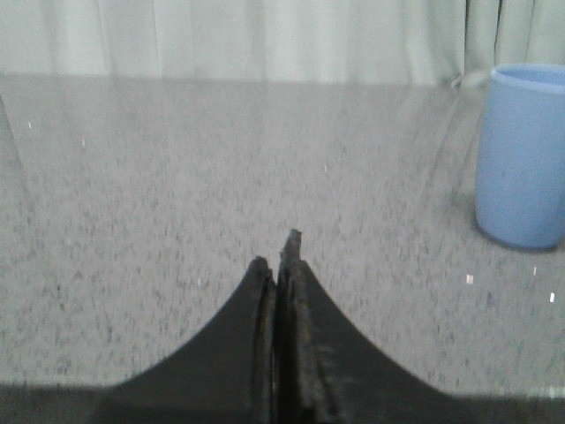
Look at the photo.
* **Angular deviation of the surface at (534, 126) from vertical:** 7 degrees
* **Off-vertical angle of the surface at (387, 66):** 0 degrees
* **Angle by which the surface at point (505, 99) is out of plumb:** 6 degrees
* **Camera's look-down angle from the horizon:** 28 degrees
